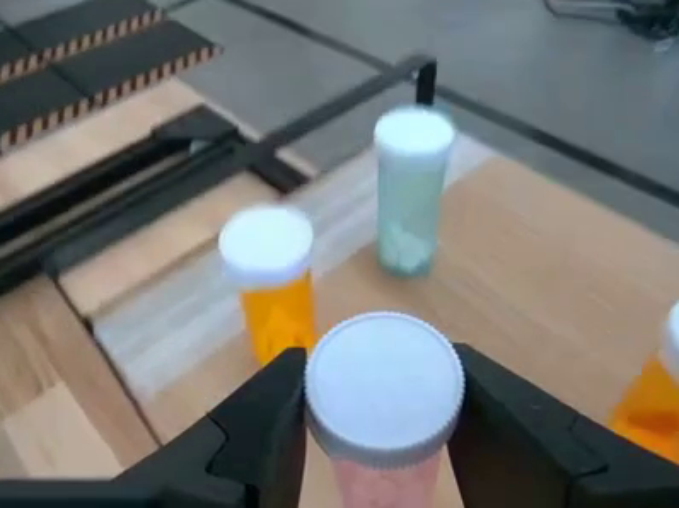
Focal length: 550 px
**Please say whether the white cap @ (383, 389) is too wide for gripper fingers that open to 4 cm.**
No.

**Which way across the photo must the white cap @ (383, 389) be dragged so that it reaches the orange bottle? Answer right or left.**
Left.

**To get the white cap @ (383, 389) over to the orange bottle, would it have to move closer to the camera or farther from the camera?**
Farther.

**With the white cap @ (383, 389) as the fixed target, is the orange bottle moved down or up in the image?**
Down.

